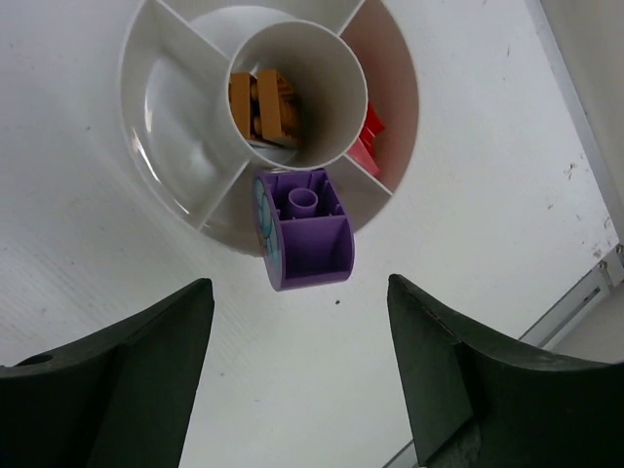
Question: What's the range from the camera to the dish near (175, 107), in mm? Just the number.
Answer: 250

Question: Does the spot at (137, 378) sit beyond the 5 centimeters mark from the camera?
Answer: yes

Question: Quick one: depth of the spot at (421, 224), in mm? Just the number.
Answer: 327

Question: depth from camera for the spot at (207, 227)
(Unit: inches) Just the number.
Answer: 7.2

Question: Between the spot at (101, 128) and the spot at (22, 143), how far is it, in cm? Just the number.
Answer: 4.5

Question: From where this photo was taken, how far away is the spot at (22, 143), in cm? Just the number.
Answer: 23.2

